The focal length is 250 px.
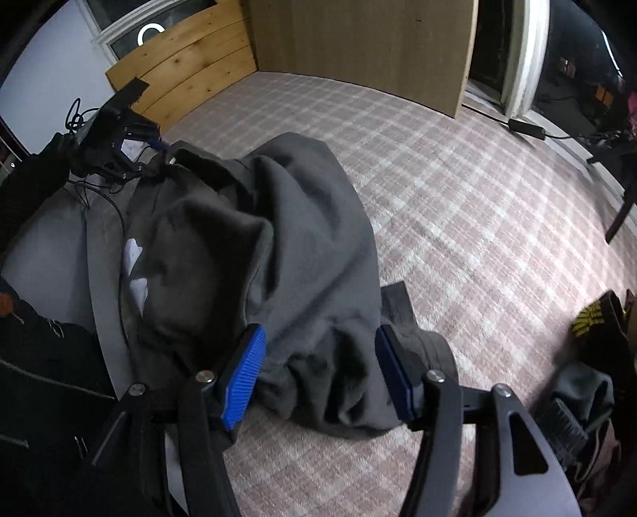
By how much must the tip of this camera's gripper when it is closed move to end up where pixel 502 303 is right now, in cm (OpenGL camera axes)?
(23.1, -1.2, -11.1)

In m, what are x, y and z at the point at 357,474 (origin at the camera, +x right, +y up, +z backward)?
(0.043, -0.228, -0.192)

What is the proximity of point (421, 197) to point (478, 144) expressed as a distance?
19.7 cm

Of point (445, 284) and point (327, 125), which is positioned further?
point (327, 125)

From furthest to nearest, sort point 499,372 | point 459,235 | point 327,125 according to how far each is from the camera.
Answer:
point 327,125
point 459,235
point 499,372

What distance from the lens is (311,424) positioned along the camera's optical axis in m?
0.224

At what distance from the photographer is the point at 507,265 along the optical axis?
0.846 feet

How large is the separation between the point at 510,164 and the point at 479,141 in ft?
0.249

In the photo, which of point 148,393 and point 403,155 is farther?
point 403,155

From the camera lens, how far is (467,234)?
0.950 feet

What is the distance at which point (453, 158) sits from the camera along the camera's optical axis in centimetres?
34.8

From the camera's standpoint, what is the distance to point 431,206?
31.9cm

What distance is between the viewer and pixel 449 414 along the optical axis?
54 mm

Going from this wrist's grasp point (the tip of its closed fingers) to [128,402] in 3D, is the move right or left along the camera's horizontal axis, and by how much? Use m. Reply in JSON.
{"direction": "left", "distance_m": 0.064}

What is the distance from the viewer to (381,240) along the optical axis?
1.020 feet

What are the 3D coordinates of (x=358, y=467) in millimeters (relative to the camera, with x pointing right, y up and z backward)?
(45, -219, -196)

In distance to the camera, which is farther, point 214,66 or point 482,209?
point 214,66

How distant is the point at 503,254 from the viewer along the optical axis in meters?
0.265

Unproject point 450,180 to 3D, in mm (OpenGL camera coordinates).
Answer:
(211, 134, -330)

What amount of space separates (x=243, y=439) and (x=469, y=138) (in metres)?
0.601

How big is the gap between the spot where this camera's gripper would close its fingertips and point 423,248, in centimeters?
22.2

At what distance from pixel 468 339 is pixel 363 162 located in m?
0.308

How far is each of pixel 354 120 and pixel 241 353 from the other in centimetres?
47.4

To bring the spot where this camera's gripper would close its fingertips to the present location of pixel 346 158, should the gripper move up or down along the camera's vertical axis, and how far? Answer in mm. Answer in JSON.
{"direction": "up", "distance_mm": 217}

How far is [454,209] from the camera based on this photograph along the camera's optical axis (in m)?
0.309

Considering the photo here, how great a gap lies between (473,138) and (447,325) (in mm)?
361

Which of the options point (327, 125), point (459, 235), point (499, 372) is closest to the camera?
point (499, 372)
